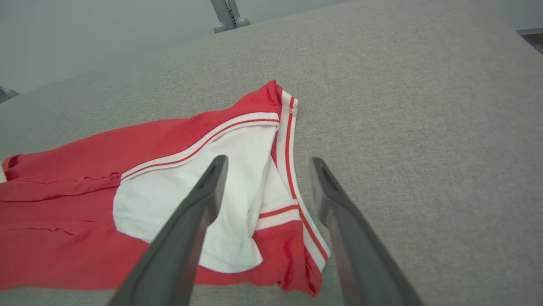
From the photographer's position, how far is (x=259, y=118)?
7.33 inches

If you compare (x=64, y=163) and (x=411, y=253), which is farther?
(x=64, y=163)

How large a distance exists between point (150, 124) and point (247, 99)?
11.8cm

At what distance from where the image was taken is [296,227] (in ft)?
0.490

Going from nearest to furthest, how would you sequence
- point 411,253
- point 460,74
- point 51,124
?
point 411,253 < point 460,74 < point 51,124

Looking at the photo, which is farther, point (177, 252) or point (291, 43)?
point (291, 43)

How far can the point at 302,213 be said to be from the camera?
0.539ft

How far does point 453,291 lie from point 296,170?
0.135m

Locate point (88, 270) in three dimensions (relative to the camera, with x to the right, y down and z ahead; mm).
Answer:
(-159, 105, 172)

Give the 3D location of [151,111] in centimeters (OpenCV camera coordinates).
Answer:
(-15.3, -5.1, 26.5)

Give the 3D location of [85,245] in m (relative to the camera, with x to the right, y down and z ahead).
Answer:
(-0.173, 0.089, 0.186)

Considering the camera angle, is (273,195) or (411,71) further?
(411,71)

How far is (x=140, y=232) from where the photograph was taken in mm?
167

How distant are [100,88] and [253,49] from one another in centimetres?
26.5

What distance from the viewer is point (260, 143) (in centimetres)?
17.8

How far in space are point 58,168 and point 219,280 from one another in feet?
0.795

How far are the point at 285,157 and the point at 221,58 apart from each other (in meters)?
0.193

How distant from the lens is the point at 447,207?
0.149 m

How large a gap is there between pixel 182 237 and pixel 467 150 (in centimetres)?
21.7

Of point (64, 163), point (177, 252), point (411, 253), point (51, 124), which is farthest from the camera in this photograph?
point (51, 124)

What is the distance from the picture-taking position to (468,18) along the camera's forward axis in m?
0.243

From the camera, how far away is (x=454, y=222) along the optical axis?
144 millimetres

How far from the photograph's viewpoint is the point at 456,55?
0.705 ft
